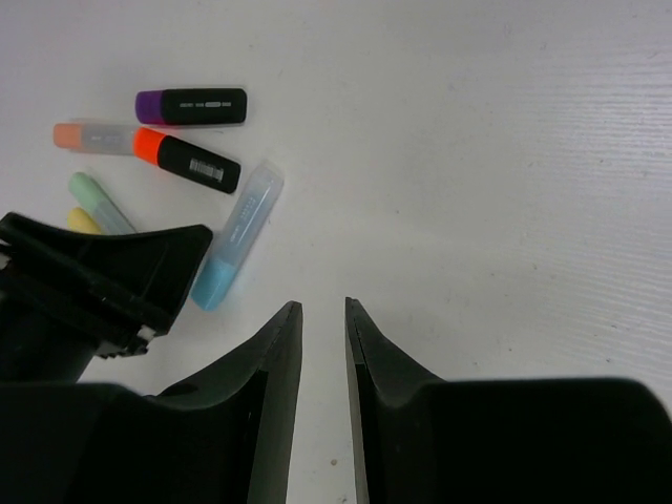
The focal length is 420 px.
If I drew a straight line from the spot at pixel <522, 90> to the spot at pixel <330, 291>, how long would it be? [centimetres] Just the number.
16.0

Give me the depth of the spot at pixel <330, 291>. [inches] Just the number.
10.8

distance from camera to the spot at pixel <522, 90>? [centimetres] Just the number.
20.9

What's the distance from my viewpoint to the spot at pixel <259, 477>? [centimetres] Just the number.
7.3

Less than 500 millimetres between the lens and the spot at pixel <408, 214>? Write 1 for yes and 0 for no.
1

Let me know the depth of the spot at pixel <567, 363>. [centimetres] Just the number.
21.0

